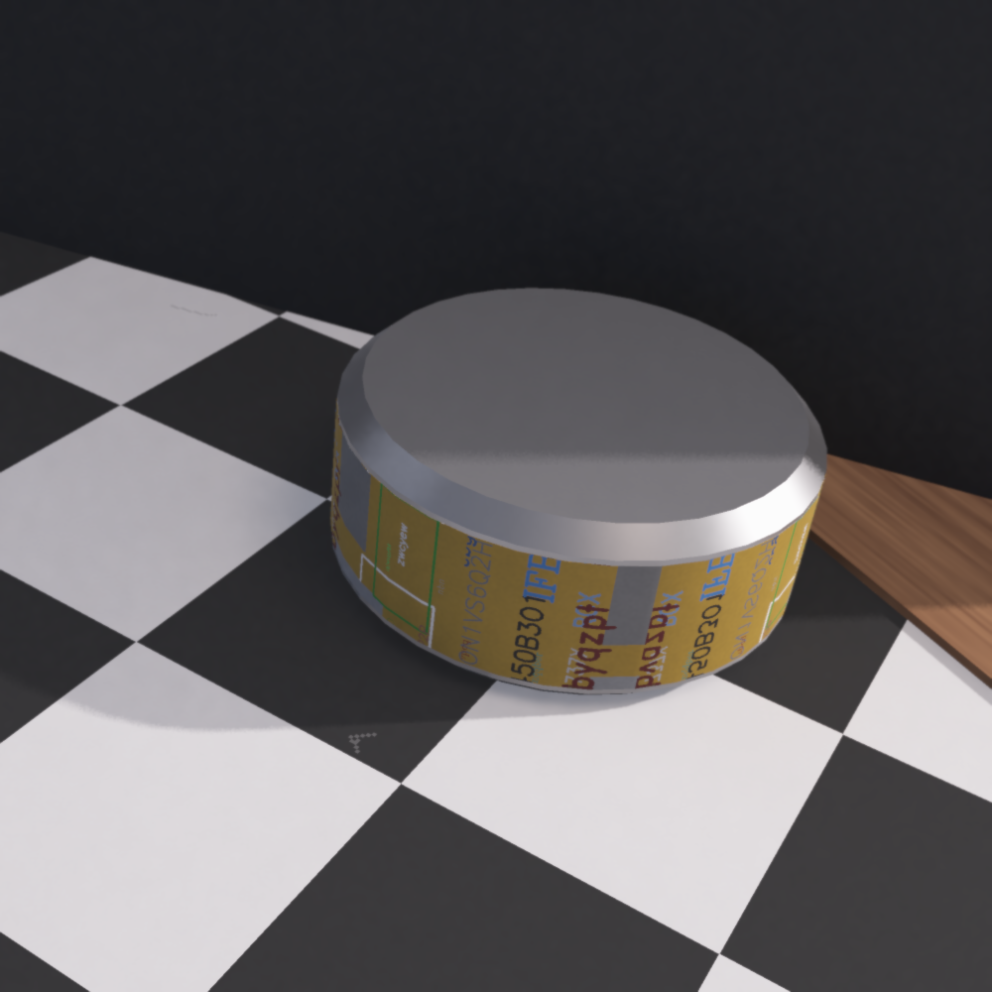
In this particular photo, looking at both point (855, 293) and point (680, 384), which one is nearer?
point (680, 384)

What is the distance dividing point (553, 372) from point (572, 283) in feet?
0.187

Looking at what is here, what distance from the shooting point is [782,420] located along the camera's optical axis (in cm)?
23.7

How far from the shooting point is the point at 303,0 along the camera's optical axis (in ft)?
0.926

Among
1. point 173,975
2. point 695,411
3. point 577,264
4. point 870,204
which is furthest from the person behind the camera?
point 577,264

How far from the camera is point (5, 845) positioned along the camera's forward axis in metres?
0.189

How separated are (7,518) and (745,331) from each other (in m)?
0.149

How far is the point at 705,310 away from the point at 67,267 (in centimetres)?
15.2

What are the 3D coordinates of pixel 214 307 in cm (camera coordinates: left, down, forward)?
(6.5, -4.4, 32.1)

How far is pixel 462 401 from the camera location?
23.1 cm

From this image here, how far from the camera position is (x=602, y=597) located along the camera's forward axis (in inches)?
8.26

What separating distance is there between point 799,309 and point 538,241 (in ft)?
0.184

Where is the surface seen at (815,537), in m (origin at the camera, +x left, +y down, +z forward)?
(-0.062, 0.008, 0.269)

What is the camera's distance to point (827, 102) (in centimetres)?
25.7

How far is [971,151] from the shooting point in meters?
0.252

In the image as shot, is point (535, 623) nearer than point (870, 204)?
Yes

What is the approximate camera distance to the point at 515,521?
0.680 feet
